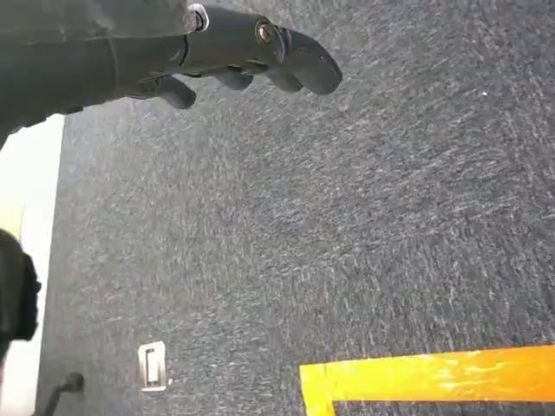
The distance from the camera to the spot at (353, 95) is 68 cm.
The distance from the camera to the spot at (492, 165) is 52 cm.
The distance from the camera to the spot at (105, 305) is 117 cm.
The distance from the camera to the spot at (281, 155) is 77 cm.
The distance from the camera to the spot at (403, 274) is 57 cm.
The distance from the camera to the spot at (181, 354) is 88 cm.
